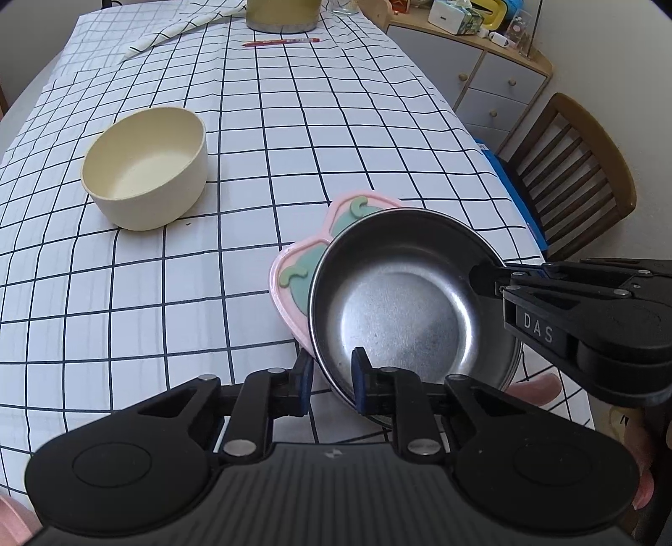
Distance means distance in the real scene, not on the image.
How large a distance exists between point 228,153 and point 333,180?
0.358ft

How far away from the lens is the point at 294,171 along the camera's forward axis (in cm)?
28.5

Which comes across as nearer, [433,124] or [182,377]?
[182,377]

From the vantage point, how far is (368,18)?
0.552 metres

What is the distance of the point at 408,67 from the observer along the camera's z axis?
43.5 cm

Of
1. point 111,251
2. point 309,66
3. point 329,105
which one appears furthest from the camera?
point 309,66

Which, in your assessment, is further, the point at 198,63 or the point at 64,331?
the point at 198,63

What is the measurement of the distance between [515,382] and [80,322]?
0.365 metres

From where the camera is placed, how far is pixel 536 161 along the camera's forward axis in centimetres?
81.2

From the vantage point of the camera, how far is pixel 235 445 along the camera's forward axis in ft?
0.198

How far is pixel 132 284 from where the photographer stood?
0.692 feet

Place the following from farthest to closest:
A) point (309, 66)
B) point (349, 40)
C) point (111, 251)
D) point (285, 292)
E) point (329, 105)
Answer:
point (349, 40) → point (309, 66) → point (329, 105) → point (111, 251) → point (285, 292)

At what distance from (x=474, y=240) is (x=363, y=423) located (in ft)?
0.459

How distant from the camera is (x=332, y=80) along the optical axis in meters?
0.374

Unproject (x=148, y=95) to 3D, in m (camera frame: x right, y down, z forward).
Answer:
(-0.244, -0.246, 0.312)

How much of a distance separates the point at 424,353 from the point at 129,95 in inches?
18.32

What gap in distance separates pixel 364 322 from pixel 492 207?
23.4 cm

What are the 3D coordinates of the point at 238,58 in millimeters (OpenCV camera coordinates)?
(-142, -338, 376)

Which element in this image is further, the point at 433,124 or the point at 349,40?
the point at 349,40

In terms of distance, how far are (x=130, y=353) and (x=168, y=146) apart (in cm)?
18.7

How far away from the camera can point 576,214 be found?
0.687m

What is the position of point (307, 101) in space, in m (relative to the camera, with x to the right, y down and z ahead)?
(-0.030, -0.218, 0.340)

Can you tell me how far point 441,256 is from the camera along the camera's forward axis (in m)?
0.188
